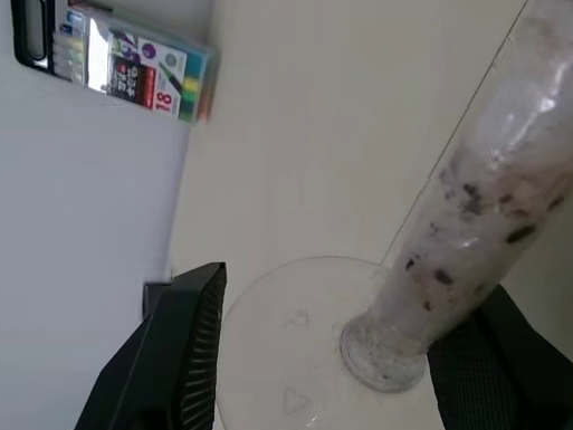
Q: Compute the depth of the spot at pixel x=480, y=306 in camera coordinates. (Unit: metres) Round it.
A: About 0.07 metres.
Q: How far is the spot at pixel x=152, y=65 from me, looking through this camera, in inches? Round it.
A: About 16 inches.
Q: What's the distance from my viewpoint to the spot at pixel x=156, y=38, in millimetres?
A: About 411 millimetres.
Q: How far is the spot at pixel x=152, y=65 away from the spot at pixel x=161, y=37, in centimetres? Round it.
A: About 3 centimetres.
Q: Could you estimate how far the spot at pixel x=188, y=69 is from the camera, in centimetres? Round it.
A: About 41 centimetres.
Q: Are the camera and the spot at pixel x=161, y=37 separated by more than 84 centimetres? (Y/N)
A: N.
